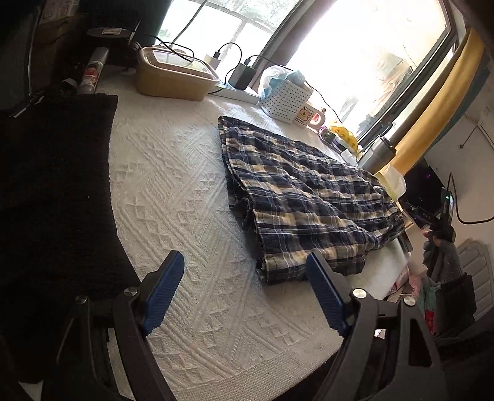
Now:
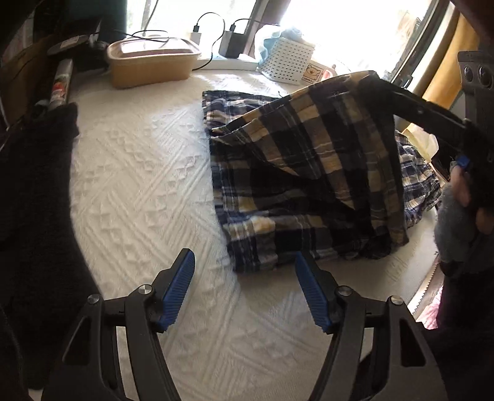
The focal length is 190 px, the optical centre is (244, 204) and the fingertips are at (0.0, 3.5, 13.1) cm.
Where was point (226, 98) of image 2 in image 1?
[238, 126]
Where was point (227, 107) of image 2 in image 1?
[240, 136]
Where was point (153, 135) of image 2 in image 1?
[179, 148]
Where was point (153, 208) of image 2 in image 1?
[184, 209]
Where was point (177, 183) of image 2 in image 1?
[202, 192]
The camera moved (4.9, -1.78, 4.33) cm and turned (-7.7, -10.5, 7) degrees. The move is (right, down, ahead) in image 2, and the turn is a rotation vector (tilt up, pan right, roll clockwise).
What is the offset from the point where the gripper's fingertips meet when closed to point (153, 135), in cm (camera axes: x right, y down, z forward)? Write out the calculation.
Match in image 1: (179, 148)
Lens distortion: too large to triangulate
Depth ≈ 18.5 cm
Right of the camera ≈ -10.1 cm
Down from the camera ≈ -7.7 cm
Offset = (right, down, depth) - fingertips = (-10.1, -7.7, 18.5) - (0.0, 3.5, 13.1) = (-10.1, -11.2, 5.4) cm
Would closing now pinch that exact spot? no
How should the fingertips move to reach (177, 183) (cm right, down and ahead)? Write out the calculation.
Match in image 1: (202, 192)
Lens distortion: small
With the camera's turn undone = (202, 192) rotated by (7.7, 10.5, -7) degrees = (234, 170)
Shift in x = 234 - 177 = 57 px
Pixels from centre = 234 - 244 = -10 px
Depth = (focal length * move right - pixels from centre * move ahead) / shift = (190 * 4.9 - (-10) * 4.33) / 57 = (931 - (-43.3)) / 57 = 974.3 / 57 = 17.1 cm
Right of the camera ≈ -6.4 cm
Down from the camera ≈ -2.1 cm
Offset = (right, down, depth) - fingertips = (-6.4, -2.1, 17.1) - (0.0, 3.5, 13.1) = (-6.4, -5.6, 4.0) cm
Would closing now pinch that exact spot? no
